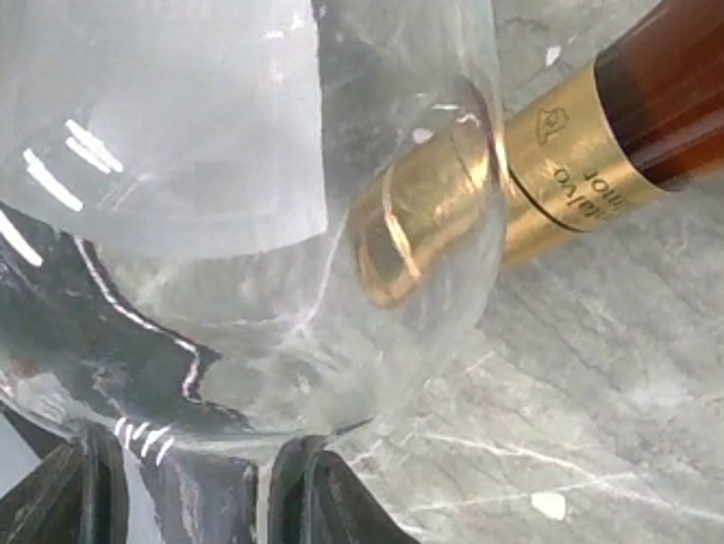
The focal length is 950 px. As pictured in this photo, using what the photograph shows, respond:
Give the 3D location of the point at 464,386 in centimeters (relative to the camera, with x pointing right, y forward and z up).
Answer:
(2.8, 27.7, -3.3)

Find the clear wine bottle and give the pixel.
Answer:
[207,155]

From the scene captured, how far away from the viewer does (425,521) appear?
0.998 ft

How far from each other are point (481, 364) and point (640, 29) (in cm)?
11.9

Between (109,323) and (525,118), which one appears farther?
(525,118)

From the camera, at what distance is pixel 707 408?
0.242 meters

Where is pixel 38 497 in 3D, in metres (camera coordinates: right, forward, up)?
(-0.039, 0.108, -0.027)

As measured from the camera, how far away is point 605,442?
0.855ft

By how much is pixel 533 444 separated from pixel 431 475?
0.039 m

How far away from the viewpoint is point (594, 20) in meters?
0.224

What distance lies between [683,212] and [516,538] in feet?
0.371

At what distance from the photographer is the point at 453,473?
0.291 meters

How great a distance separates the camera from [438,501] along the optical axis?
298mm

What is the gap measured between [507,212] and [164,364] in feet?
0.262

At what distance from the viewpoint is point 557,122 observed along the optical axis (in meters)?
0.184

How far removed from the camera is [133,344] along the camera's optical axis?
0.142 meters
